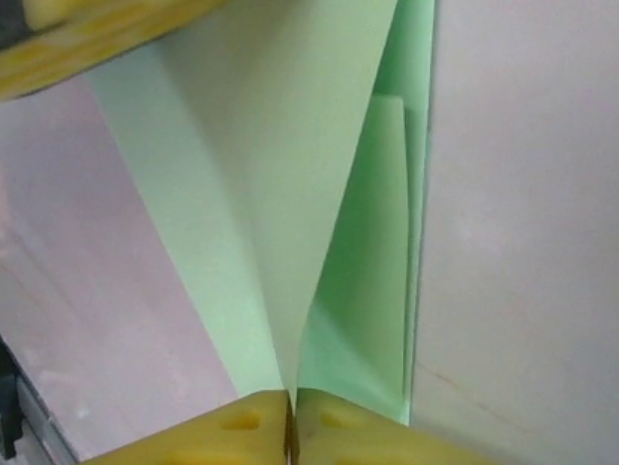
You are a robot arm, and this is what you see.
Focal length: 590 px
whether the spot at column 400, row 321 is farther from the viewer than the spot at column 227, row 270
Yes or no?
Answer: No
the spot at column 173, row 278 further than 6cm from cam
Yes or no?
Answer: Yes
What's the depth to the spot at column 15, row 428?
Answer: 31.4cm
distance camera the spot at column 135, row 89
Answer: 13.1cm
Say the depth of the spot at column 296, row 86.
Answer: 9.2cm
i need the depth for the spot at column 385, row 249
Answer: 8.6cm
Measure the straight-line distance from the spot at column 296, row 86 to the spot at column 173, row 278.
Answer: 6.6cm
Between the spot at column 135, row 89 and the spot at column 385, row 249, how far is it?
Answer: 7.6cm
